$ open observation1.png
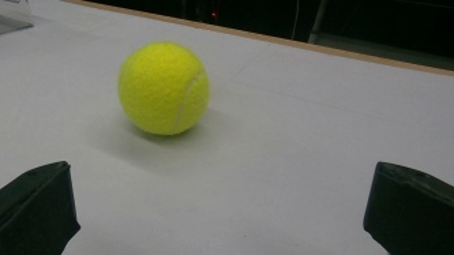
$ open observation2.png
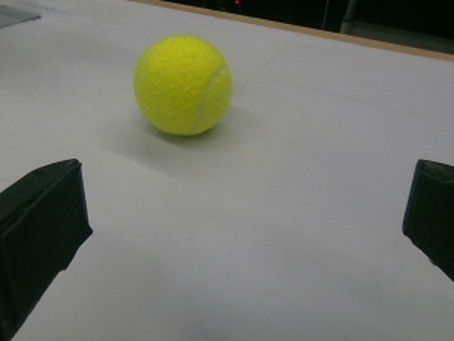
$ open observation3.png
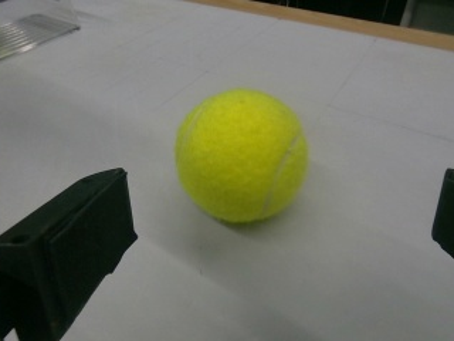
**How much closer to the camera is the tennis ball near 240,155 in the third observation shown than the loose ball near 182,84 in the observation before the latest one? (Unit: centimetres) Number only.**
6.3

